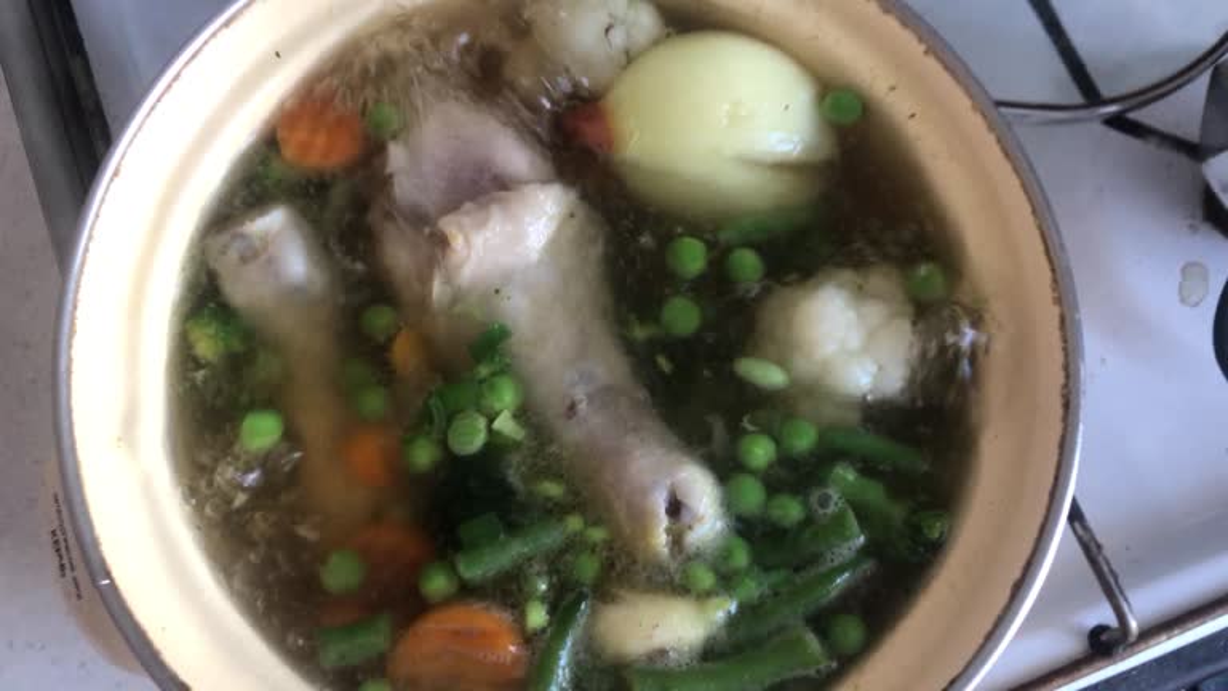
**Question:** is the cauliflower floret near (840, 339) thinner than 6.5 cm across
Write 1 for yes and 0 for no.
**Answer:** 1

**Question:** Set the gripper width for the green bean near (795, 602): how wide is it, in cm?
**Answer:** 0.8

**Question:** gripper aperture needed for the boiled vegetable near (718, 127), in cm?
**Answer:** 5.4

**Question:** Quick check: width of the sliced carrot near (320, 135), in cm?
**Answer:** 2.1

